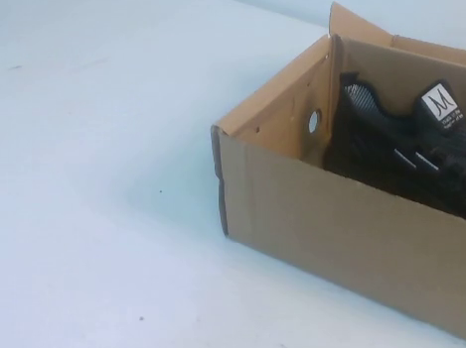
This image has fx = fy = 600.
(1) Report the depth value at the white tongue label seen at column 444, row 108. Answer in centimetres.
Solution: 56 centimetres
